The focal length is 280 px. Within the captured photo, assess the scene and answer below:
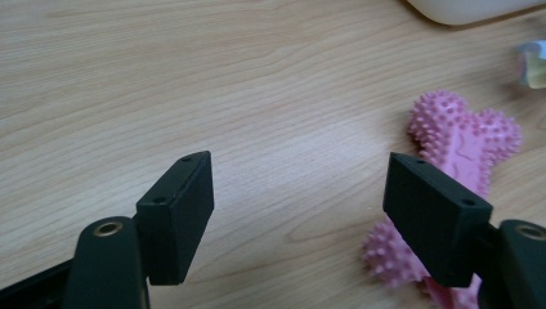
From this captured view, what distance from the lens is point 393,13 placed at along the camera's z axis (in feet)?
0.798

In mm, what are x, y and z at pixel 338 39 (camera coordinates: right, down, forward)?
(53, -91, 221)

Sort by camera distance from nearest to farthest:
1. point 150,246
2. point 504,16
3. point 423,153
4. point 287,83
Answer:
1. point 150,246
2. point 423,153
3. point 287,83
4. point 504,16

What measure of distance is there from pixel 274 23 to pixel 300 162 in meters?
0.128

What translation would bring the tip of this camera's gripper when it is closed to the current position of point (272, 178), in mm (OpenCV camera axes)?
(-10, 7, 45)

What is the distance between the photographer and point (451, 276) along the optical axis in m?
0.071

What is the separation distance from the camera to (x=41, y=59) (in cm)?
19.0

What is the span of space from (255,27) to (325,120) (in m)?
0.101

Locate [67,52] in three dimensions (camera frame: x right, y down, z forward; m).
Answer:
(-0.144, -0.072, 0.195)

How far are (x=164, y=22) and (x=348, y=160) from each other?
6.93 inches

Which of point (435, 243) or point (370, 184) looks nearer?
point (435, 243)

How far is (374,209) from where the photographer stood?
15.2 cm

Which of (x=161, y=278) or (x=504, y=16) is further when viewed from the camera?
(x=504, y=16)

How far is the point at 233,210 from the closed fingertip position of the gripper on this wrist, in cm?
5.1

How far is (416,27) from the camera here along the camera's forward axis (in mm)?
235

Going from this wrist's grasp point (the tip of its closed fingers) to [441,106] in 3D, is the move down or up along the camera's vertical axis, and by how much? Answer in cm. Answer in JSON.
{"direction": "up", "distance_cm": 3.3}

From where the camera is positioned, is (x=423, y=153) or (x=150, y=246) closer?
(x=150, y=246)

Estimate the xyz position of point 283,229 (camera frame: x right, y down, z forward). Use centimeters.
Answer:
(0.6, 3.9, 14.3)

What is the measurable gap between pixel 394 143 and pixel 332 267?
3.42 inches

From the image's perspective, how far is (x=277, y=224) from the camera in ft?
0.474

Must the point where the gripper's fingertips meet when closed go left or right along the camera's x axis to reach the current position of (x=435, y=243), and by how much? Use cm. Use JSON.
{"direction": "right", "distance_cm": 3.3}

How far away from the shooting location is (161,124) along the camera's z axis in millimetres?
171

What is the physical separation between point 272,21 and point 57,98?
0.536 ft

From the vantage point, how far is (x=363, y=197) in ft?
0.509

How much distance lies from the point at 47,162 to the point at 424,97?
21.8cm

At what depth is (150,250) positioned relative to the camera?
0.070m

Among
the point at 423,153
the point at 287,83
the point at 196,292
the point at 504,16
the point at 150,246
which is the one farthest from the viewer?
the point at 504,16
